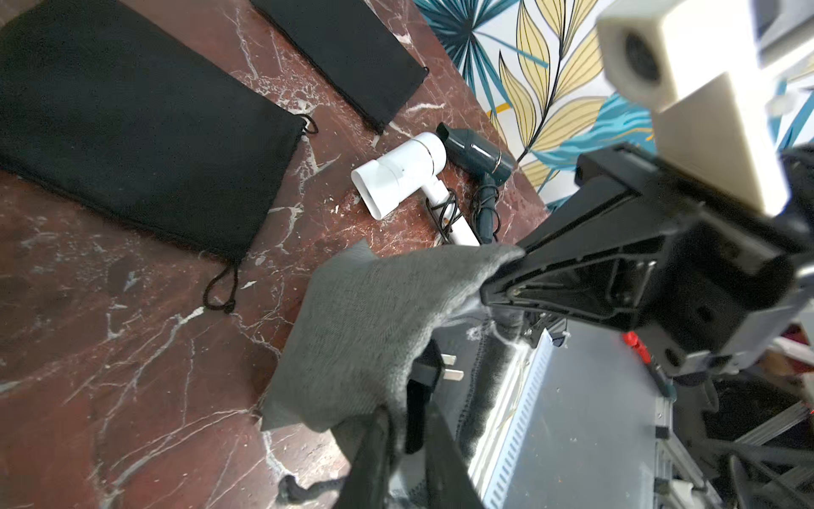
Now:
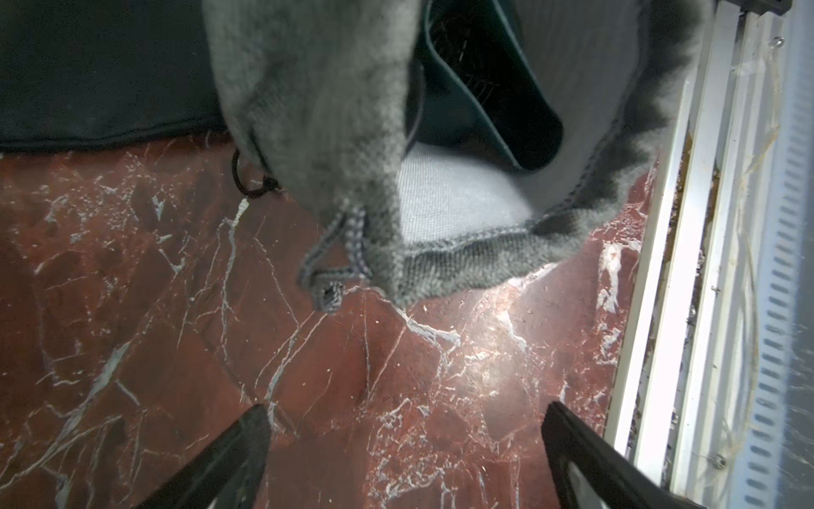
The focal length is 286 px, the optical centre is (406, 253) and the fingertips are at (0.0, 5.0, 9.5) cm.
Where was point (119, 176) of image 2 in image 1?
[115, 243]
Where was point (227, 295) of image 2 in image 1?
[140, 375]
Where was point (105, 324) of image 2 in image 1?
[7, 355]
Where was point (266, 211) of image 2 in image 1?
[212, 323]
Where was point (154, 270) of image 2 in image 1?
[90, 328]
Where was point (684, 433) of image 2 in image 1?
out of view
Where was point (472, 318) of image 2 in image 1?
[313, 468]
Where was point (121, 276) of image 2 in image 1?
[55, 320]
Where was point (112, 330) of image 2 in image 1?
[9, 364]
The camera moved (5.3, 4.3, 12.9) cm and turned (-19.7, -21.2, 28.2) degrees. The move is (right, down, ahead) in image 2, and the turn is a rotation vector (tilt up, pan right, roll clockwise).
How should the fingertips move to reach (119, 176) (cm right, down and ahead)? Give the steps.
In image 1: (115, 243)
Lens distortion: small
Without the rotation = (115, 243) rotated by (19.7, 21.2, -28.2) degrees = (276, 245)
Shift in x = 276 - 119 = 157 px
Pixels from centre = 276 - 406 = -130 px
Depth = (focal length × move right - pixels from centre × move ahead) / shift = (286 × 5.3 - (-130) × 12.9) / 157 = (1515.8 - (-1677)) / 157 = 3192.8 / 157 = 20.3 cm
Right of the camera ≈ -20.4 cm
Down from the camera ≈ -5.1 cm
From the fingertips = (right, down, depth) - fingertips = (-20.4, -5.1, 20.3) - (0.0, 5.0, 9.5) = (-20.4, -10.1, 10.8) cm
Between the fingers? no
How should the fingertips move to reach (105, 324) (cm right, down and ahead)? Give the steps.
In image 1: (7, 355)
Lens distortion: small
Without the rotation = (7, 355) rotated by (19.7, 21.2, -28.2) degrees = (277, 334)
Shift in x = 277 - 105 = 172 px
Pixels from centre = 277 - 406 = -129 px
Depth = (focal length × move right - pixels from centre × move ahead) / shift = (286 × 5.3 - (-129) × 12.9) / 172 = (1515.8 - (-1664.1)) / 172 = 3179.9 / 172 = 18.5 cm
Right of the camera ≈ -19.5 cm
Down from the camera ≈ 4.3 cm
From the fingertips = (right, down, depth) - fingertips = (-19.5, 4.3, 18.5) - (0.0, 5.0, 9.5) = (-19.5, -0.7, 9.0) cm
Between the fingers? no
